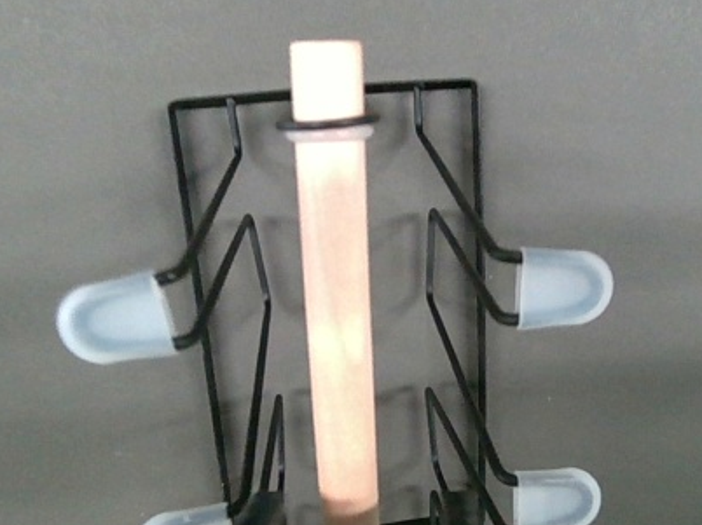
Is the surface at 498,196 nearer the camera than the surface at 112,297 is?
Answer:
No
